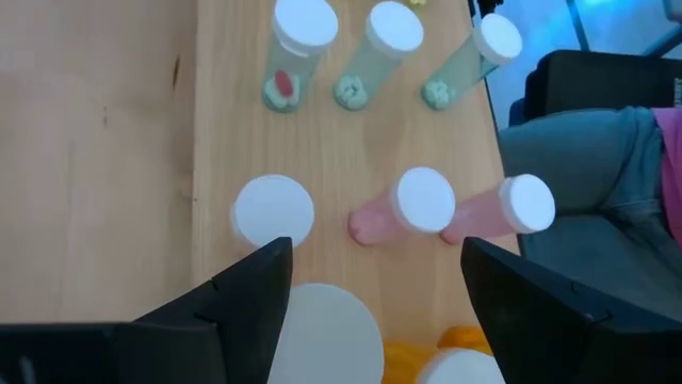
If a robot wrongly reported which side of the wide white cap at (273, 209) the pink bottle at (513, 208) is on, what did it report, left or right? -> Left
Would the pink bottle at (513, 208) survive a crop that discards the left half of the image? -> Yes
